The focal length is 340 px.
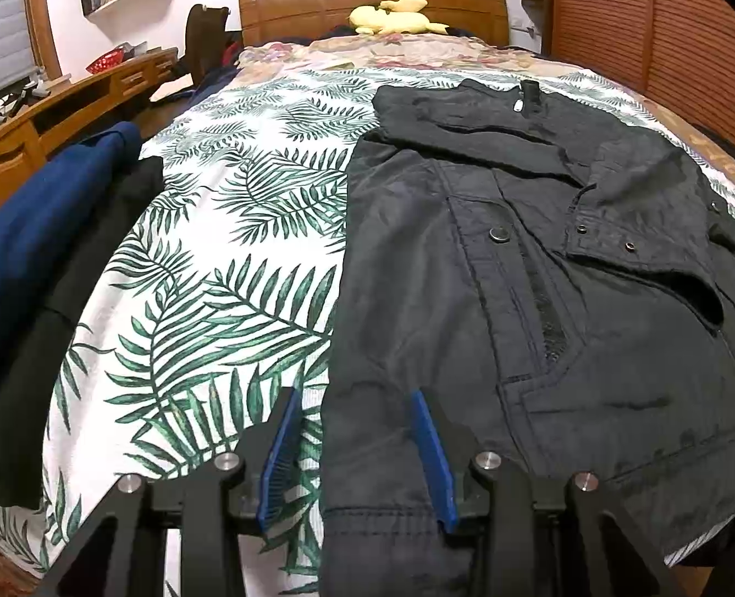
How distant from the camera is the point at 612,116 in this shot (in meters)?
0.441

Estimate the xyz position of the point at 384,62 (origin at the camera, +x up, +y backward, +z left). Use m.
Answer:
(0.767, -0.903, -0.061)

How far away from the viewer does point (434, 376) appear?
0.123 m

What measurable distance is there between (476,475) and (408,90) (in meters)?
0.529

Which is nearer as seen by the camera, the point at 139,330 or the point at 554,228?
the point at 139,330

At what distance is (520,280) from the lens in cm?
16.9

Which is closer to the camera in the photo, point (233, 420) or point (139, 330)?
point (233, 420)

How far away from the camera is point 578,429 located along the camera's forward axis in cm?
9.9

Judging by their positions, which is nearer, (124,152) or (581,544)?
(581,544)

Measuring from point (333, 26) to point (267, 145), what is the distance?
1.552 metres

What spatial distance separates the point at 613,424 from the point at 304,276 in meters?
0.177

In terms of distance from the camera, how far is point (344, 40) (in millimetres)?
1195

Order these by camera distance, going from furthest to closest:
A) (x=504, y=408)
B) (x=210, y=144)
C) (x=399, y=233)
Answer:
(x=210, y=144) → (x=399, y=233) → (x=504, y=408)

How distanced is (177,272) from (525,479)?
0.763 ft

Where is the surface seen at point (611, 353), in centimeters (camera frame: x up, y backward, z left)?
(-2.3, -12.0, -10.9)

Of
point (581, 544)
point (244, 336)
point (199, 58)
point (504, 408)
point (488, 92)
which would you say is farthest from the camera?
point (199, 58)

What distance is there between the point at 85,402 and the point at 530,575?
0.200 metres

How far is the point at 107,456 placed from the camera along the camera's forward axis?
0.358ft

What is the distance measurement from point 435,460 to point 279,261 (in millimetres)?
165

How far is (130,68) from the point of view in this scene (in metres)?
0.973

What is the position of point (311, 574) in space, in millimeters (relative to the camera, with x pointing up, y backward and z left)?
(-89, -81, 17)

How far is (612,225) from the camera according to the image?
0.187 meters

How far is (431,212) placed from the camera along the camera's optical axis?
0.747 feet
